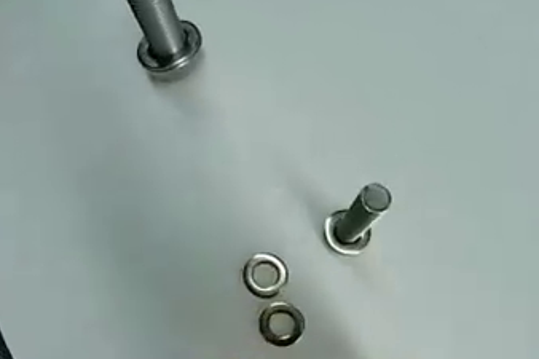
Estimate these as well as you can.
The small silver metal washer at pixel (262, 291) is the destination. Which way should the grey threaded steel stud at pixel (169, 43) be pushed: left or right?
right
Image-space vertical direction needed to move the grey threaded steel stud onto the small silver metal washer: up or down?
down
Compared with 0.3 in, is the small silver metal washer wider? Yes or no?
yes
